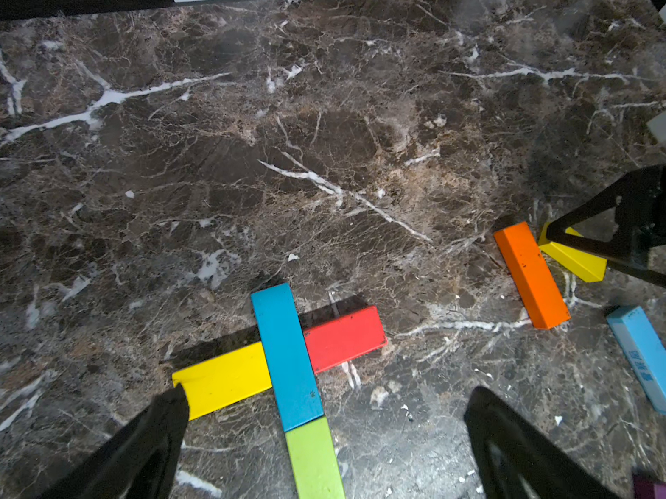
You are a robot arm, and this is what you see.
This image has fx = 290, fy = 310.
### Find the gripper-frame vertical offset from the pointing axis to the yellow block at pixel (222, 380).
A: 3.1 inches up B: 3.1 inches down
B

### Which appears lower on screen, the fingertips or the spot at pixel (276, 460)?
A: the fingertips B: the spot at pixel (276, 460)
B

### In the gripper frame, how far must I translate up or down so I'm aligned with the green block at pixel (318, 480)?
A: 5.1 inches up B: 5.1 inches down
B

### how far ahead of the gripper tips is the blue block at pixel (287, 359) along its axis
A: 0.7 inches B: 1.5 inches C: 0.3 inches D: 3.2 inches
D

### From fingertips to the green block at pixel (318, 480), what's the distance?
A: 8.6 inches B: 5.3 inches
B

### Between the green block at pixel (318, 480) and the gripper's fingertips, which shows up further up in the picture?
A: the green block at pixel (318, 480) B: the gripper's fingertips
B

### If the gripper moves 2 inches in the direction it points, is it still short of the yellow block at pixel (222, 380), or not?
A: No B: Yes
B

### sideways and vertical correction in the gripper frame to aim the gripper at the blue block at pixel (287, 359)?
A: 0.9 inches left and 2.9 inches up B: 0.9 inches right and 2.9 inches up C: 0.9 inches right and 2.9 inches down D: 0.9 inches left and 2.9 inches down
D

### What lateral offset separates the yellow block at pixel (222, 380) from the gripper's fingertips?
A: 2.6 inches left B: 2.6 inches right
A

